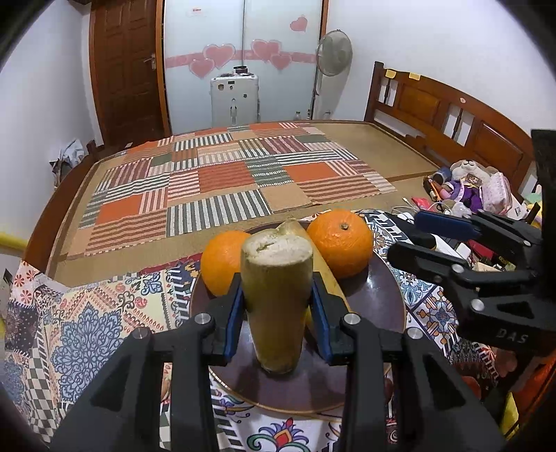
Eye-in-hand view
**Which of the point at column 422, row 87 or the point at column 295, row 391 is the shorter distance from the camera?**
The point at column 295, row 391 is closer to the camera.

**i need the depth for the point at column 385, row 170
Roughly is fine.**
It's about 832 millimetres away.

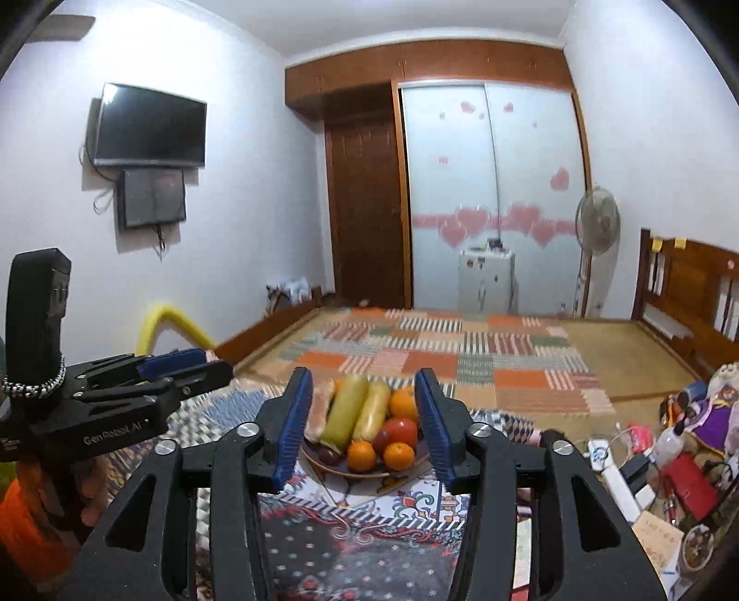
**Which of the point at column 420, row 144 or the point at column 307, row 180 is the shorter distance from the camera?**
The point at column 420, row 144 is closer to the camera.

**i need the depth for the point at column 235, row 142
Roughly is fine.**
It's about 1635 millimetres away.

